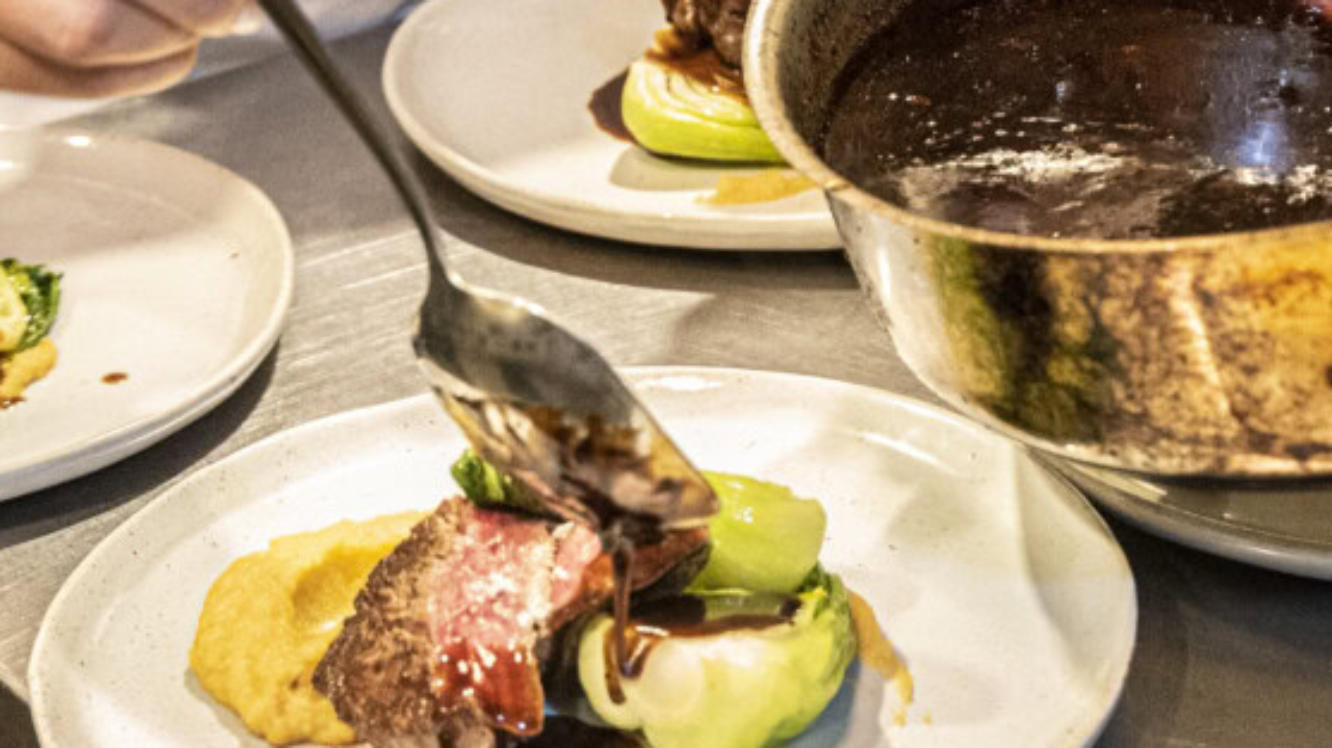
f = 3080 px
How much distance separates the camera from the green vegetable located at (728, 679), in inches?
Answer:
26.8 in
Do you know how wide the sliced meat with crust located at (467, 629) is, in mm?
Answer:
53 mm
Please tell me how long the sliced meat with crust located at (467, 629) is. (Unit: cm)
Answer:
9.2 cm
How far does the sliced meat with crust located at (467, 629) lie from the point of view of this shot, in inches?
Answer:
27.7 in
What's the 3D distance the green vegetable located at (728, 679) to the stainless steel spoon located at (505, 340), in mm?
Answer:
94 mm
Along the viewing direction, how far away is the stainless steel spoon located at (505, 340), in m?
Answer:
0.707 m
